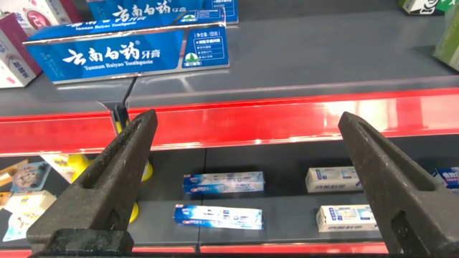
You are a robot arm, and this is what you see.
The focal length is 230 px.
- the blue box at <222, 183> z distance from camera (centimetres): 60.2
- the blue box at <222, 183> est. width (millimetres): 48
